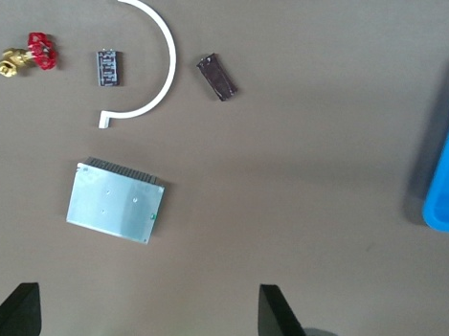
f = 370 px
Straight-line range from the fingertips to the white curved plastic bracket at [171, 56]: 39.2 centimetres.
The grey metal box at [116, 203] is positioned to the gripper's left.
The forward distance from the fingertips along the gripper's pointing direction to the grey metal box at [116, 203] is 38.5 centimetres.
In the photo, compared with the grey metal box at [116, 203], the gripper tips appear lower.
